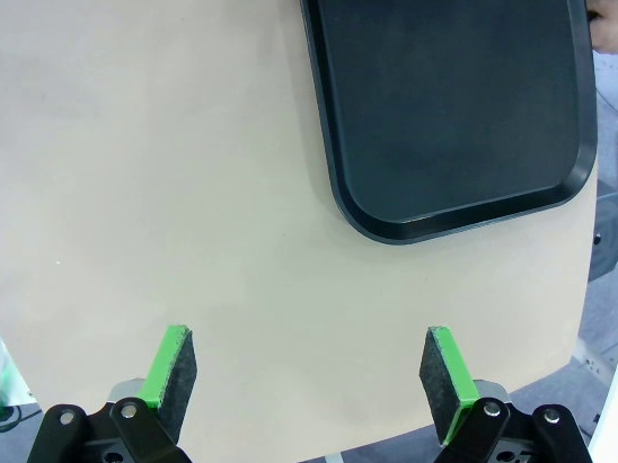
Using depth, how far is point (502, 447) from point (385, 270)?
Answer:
around 9.9 in
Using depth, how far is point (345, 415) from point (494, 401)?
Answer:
around 12.7 in
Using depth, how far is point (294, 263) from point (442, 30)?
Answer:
around 8.4 in
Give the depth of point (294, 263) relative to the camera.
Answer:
around 12.4 in
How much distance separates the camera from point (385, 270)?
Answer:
around 13.0 in
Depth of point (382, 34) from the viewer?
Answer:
around 10.5 in
